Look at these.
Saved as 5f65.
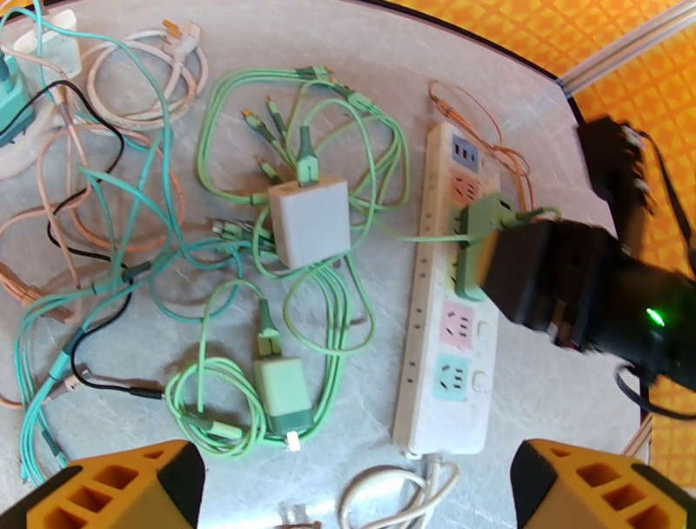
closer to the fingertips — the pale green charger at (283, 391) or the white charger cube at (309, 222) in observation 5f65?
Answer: pale green charger
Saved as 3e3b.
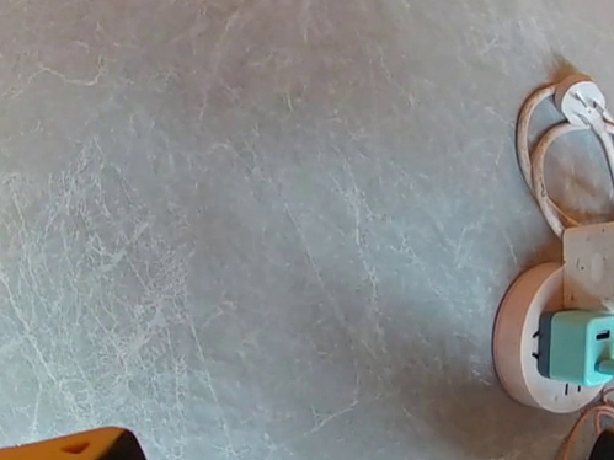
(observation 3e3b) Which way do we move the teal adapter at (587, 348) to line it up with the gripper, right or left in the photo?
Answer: left
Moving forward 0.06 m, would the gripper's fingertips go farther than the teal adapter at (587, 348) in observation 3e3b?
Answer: nope
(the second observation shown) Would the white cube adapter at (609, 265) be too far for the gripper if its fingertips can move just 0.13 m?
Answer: yep
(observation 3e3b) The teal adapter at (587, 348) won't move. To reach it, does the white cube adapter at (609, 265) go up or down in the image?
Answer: down
